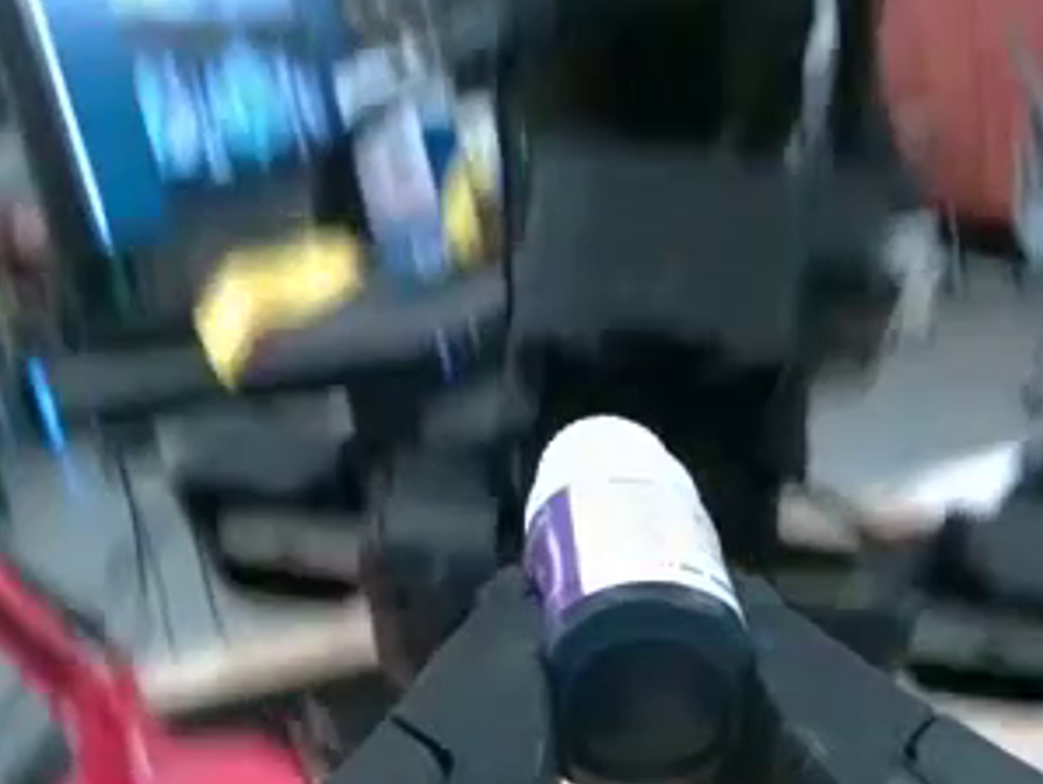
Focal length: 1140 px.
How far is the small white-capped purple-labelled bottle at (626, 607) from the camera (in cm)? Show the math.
True size ≈ 1.5 cm
Edges: (544, 622), (737, 588)
Apparent size = √((737 - 544)² + (622 - 588)²) = 196 px
Distance from the camera = focal length × true size / apparent size = 1140 × 1.5 / 196 = 8.7 cm
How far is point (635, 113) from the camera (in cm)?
23.2
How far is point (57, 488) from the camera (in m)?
4.917
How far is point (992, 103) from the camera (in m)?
3.522
